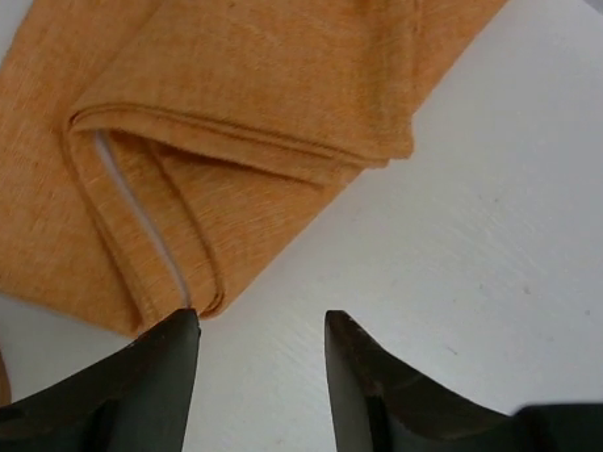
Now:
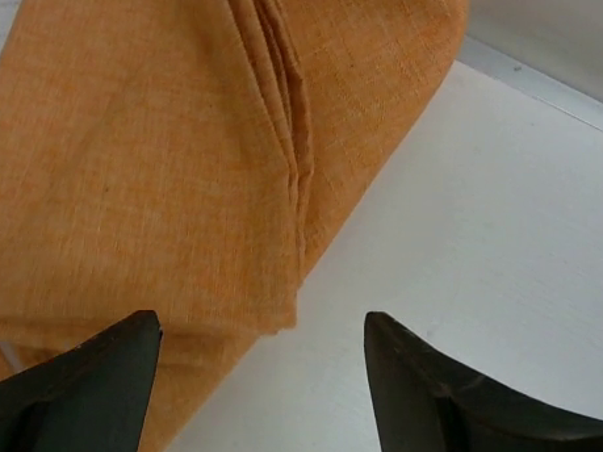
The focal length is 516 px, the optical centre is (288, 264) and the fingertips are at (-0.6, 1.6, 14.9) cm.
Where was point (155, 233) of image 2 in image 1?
[277, 56]
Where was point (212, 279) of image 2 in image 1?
[332, 105]
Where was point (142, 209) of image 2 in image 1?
[264, 32]
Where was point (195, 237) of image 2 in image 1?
[313, 67]
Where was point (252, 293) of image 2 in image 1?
[370, 123]
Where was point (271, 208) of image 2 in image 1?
[389, 49]
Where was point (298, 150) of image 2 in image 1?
[416, 2]
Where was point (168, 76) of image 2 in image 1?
out of view
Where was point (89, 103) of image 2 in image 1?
out of view
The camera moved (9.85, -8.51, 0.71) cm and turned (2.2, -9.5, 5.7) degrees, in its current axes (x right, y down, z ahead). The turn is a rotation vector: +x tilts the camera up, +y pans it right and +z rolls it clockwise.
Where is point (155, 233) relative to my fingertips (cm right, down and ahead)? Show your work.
Same point in image 1: (277, 56)
Lens distortion: small
With the camera's turn undone = (277, 56) rotated by (-2.2, 9.5, -5.7) degrees = (343, 75)
Shift in x = 343 − 155 = 188 px
Pixels from centre = 343 − 288 = 55 px
Depth = (focal length × move right − pixels from centre × move ahead) / shift = (516 × 9.85 − 55 × 0.71) / 188 = (5082.6 − 39.05) / 188 = 5043.55 / 188 = 26.8 cm
Right of the camera = (x − centre x) × depth / focal length = (155 − 288) × 26.8 / 516 = -6.9 cm
Down from the camera = (y − centre y) × depth / focal length = (233 − 264) × 26.8 / 516 = -1.6 cm
From the fingertips = (right, down, depth) − fingertips = (-6.9, -1.6, 26.8) − (-0.6, 1.6, 14.9) = (-6.3, -3.2, 11.9) cm
Between the fingers? no
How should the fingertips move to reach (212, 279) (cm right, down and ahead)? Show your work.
Same point in image 1: (332, 105)
Lens distortion: small
With the camera's turn undone = (332, 105) rotated by (-2.2, 9.5, -5.7) degrees = (404, 115)
Shift in x = 404 − 212 = 192 px
Pixels from centre = 404 − 288 = 116 px
Depth = (focal length × move right − pixels from centre × move ahead) / shift = (516 × 9.85 − 116 × 0.71) / 192 = (5082.6 − 82.36) / 192 = 5000.24 / 192 = 26.0 cm
Right of the camera = (x − centre x) × depth / focal length = (212 − 288) × 26.0 / 516 = -3.8 cm
Down from the camera = (y − centre y) × depth / focal length = (279 − 264) × 26.0 / 516 = 0.8 cm
From the fingertips = (right, down, depth) − fingertips = (-3.8, 0.8, 26.0) − (-0.6, 1.6, 14.9) = (-3.2, -0.8, 11.1) cm
Between the fingers? no
